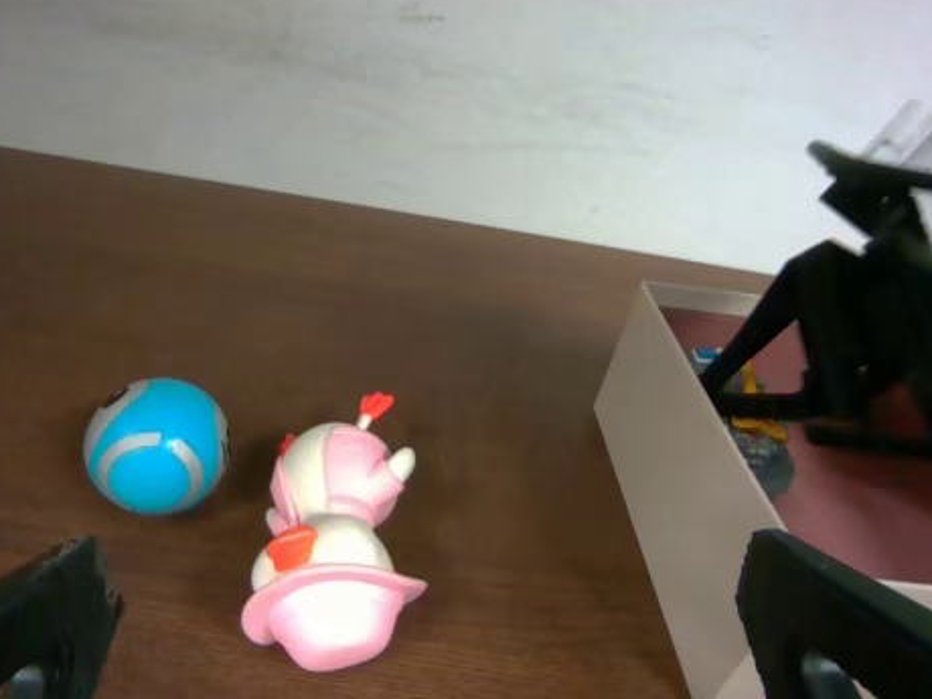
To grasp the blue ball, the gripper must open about 56 mm.
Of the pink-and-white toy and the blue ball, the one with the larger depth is the blue ball.
